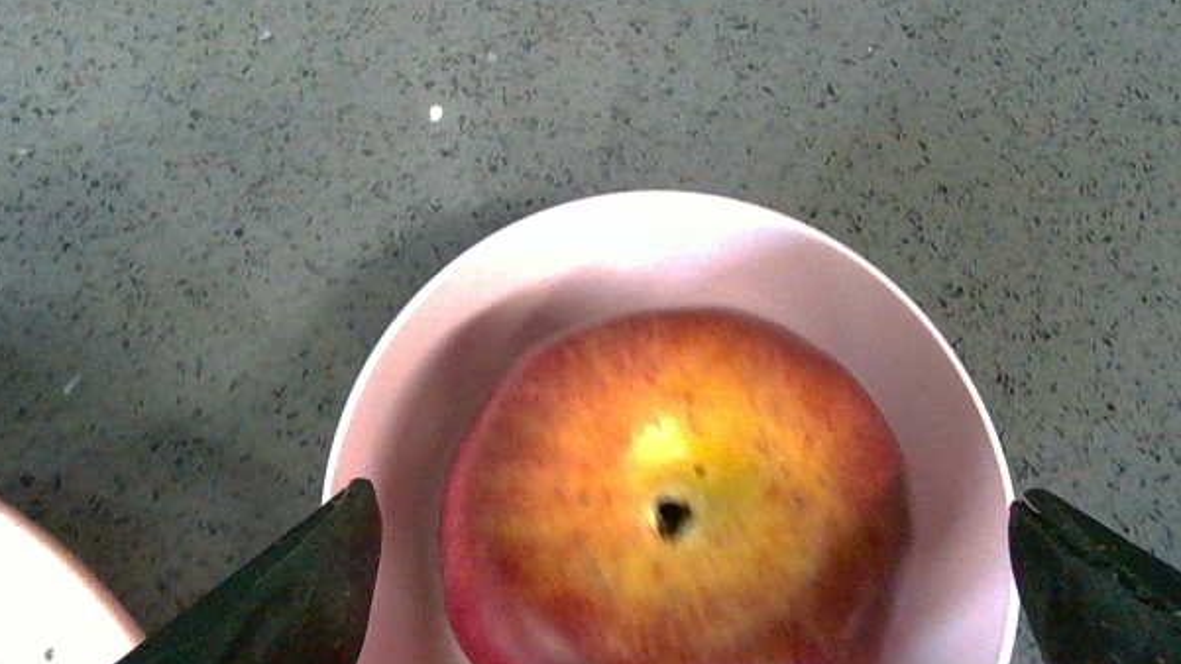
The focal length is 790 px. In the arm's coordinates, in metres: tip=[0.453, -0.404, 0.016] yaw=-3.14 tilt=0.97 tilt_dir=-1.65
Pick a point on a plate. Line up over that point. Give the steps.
Plate: at (59, 631)
Going straight down, the gripper lands at: (681, 516)
Offset right in the image ≈ -0.100 m
Offset up in the image ≈ -0.013 m
Image right, in the arm's axes = (cos(yaw), sin(yaw)) = (cos(-3.14), sin(-3.14)) = (-1.000, -0.002)
Image up, in the arm's axes = (-sin(yaw), cos(yaw)) = (0.002, -1.000)
Move = offset right × image right + offset up × image up = -0.100 × (-1.000, -0.002) + (-0.013) × (0.002, -1.000) = (0.100, 0.013) m
New position = tip + move = (0.453, -0.404) + (0.100, 0.013) = (0.553, -0.391) m
Distance to move = √(0.100² + 0.013²) = 0.101 m
Lined up before moving (within 0.02 m)? 0.101 ≥ 0.02, so no
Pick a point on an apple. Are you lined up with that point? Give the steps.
Apple: at (676, 543)
Going straight down, the gripper lands at: (681, 516)
Offset right in the image ≈ -0.001 m
Offset up in the image ≈ -0.004 m
Image right, in the arm's axes = (cos(yaw), sin(yaw)) = (cos(-3.14), sin(-3.14)) = (-1.000, -0.002)
Image up, in the arm's axes = (-sin(yaw), cos(yaw)) = (0.002, -1.000)
Move = offset right × image right + offset up × image up = -0.001 × (-1.000, -0.002) + (-0.004) × (0.002, -1.000) = (0.001, 0.004) m
New position = tip + move = (0.453, -0.404) + (0.001, 0.004) = (0.454, -0.400) m
Distance to move = √(0.001² + 0.004²) = 0.004 m
Lined up (within 0.02 m)? 0.004 < 0.02, so yes
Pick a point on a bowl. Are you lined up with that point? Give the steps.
Bowl: at (580, 264)
Going straight down, the gripper lands at: (681, 516)
Offset right in the image ≈ -0.013 m
Offset up in the image ≈ 0.054 m
Image right, in the arm's axes = (cos(yaw), sin(yaw)) = (cos(-3.14), sin(-3.14)) = (-1.000, -0.002)
Image up, in the arm's axes = (-sin(yaw), cos(yaw)) = (0.002, -1.000)
Move = offset right × image right + offset up × image up = -0.013 × (-1.000, -0.002) + 0.054 × (0.002, -1.000) = (0.013, -0.054) m
New position = tip + move = (0.453, -0.404) + (0.013, -0.054) = (0.466, -0.458) m
Distance to move = √(0.013² + (-0.054)²) = 0.056 m
Lined up (within 0.02 m)? 0.056 ≥ 0.02, so no
